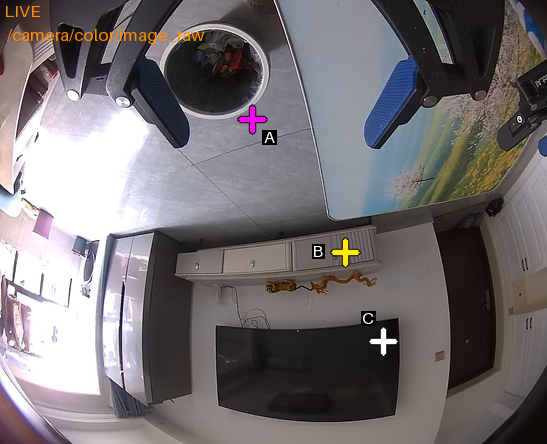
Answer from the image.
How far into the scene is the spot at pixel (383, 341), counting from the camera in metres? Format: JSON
{"value_m": 1.16}
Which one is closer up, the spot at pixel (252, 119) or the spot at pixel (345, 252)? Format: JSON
{"value": "spot at pixel (252, 119)"}
